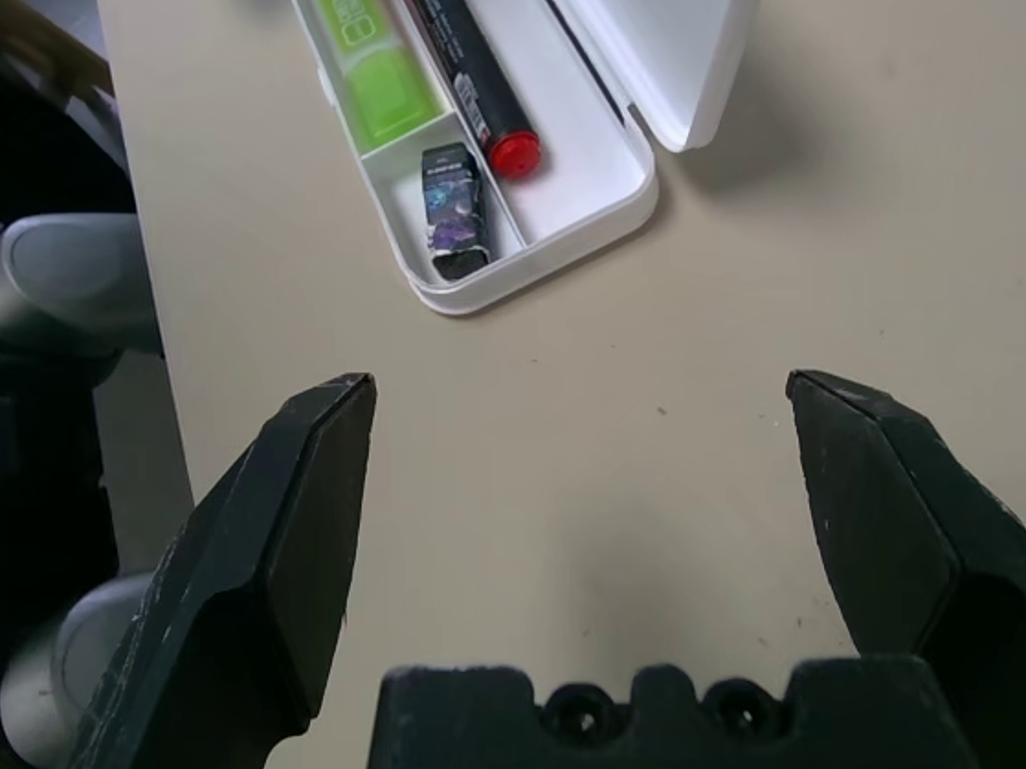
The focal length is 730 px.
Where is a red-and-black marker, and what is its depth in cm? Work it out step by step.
Location: (494, 114)
Edge pixels: (441, 56), (484, 35)
Size in pixels = sqrt((484 - 441)^2 + (56 - 35)^2) = 48 px
Actual size ≈ 1.6 cm
Distance from the camera = focal length * actual size / size in pixels = 730 * 1.6 / 48 = 24.3 cm
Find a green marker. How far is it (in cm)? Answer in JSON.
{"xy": [388, 87], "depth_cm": 24.8}
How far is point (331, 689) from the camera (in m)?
0.198
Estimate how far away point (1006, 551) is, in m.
0.077
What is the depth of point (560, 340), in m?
0.220
